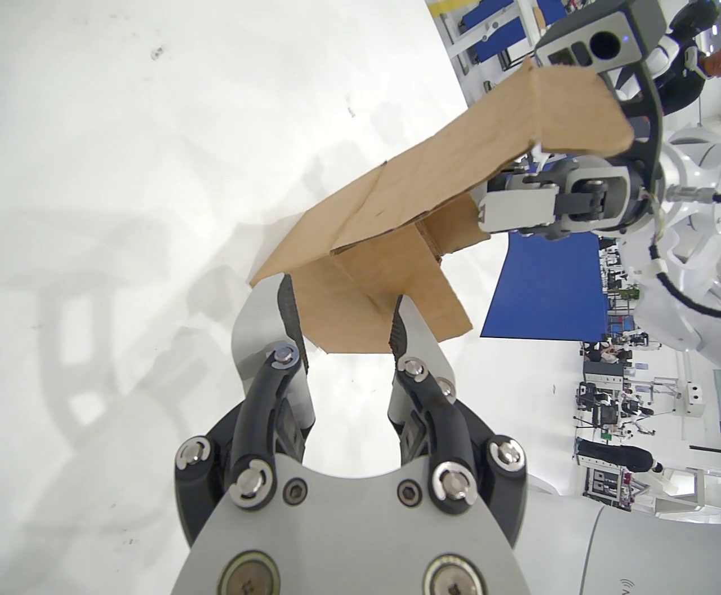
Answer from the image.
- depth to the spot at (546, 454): 3.916 metres
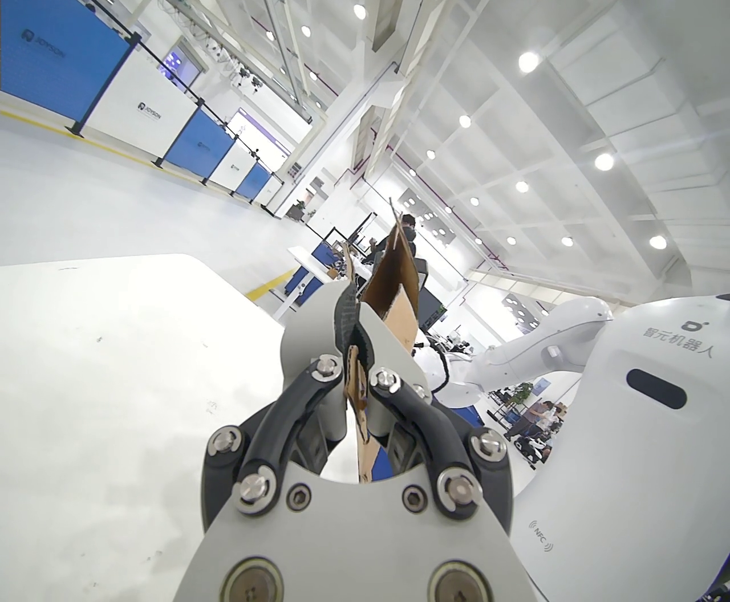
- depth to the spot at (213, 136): 4.178 metres
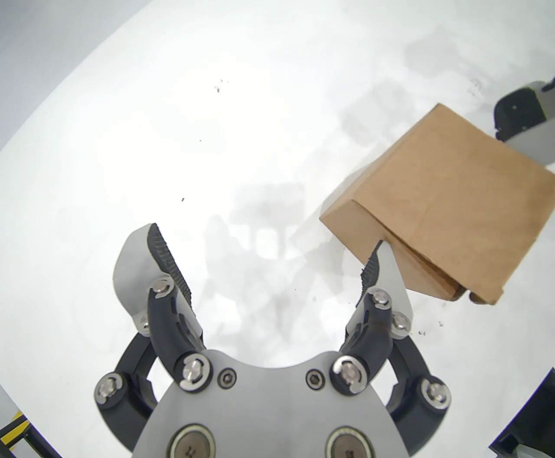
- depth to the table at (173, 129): 0.191 metres
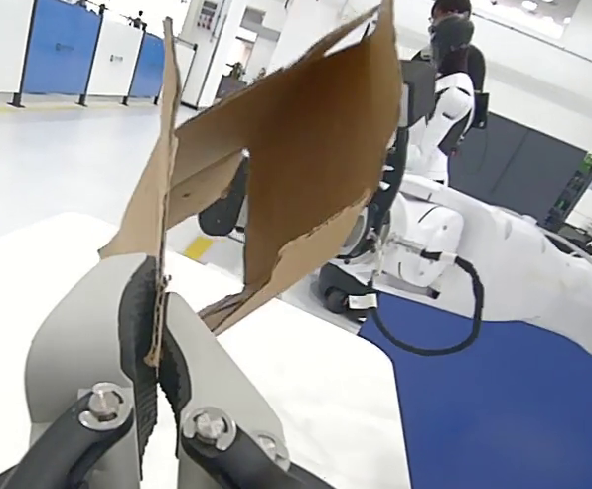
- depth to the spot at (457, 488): 1.239 metres
